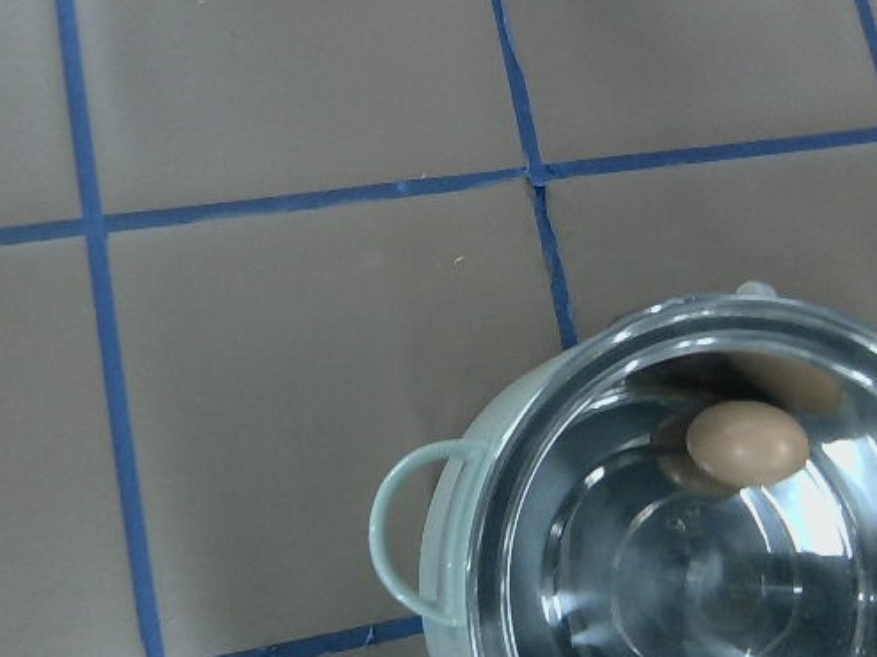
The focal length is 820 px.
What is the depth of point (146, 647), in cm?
40.8
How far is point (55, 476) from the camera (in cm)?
41.5
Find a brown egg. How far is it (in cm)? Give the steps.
Location: (746, 443)
Endpoints: (686, 443), (806, 443)
Size in pixels = 806 − 686 = 120 px
Actual size ≈ 5.6 cm
Distance = focal length × actual size ÷ size in pixels = 820 × 5.6 ÷ 120 = 38.3 cm
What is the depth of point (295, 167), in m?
0.458
